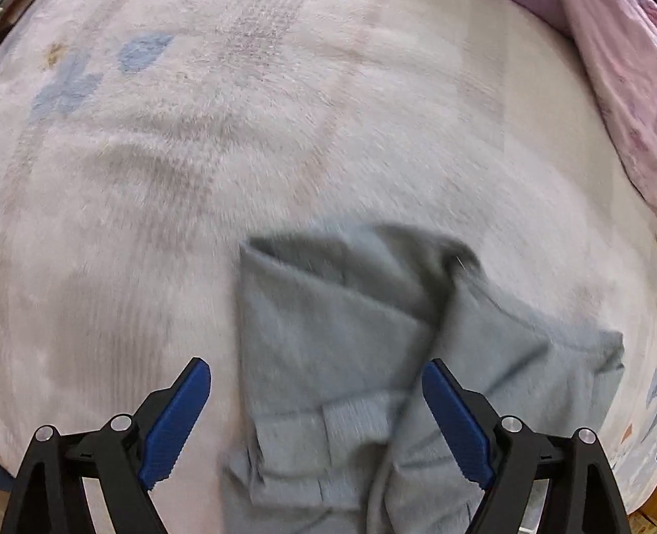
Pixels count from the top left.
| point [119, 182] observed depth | 17 cm |
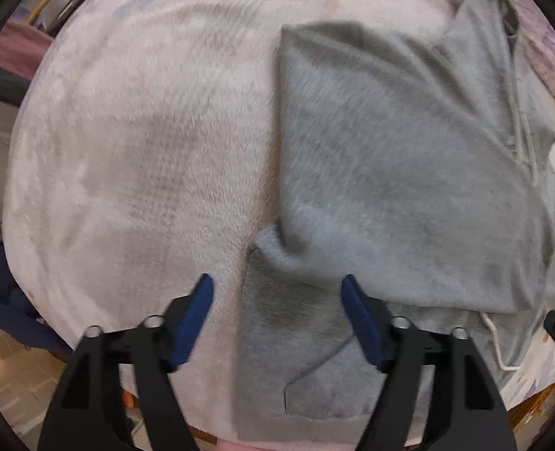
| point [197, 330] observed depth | 8 cm |
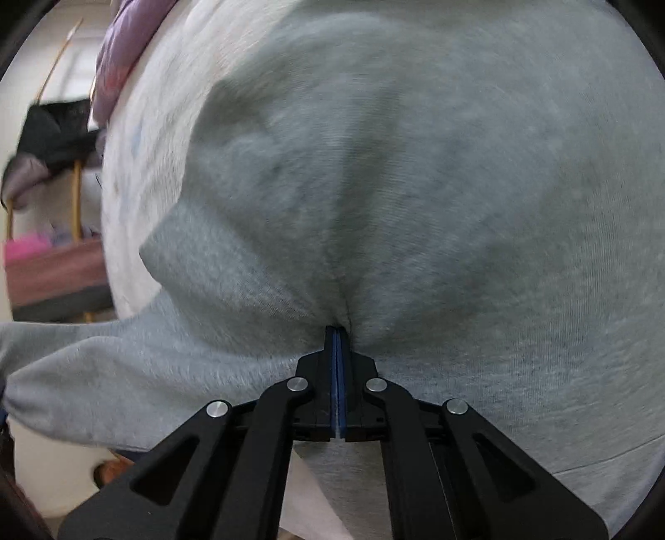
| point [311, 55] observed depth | 9 cm |
